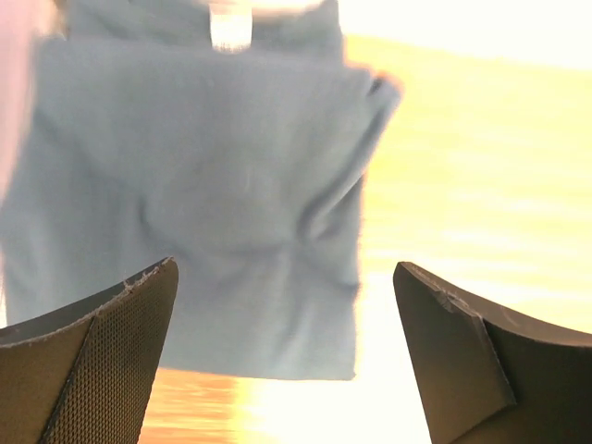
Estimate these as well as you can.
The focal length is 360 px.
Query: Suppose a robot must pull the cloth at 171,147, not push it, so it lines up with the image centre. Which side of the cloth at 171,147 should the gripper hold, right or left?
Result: Right
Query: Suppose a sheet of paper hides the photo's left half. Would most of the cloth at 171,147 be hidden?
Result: Yes
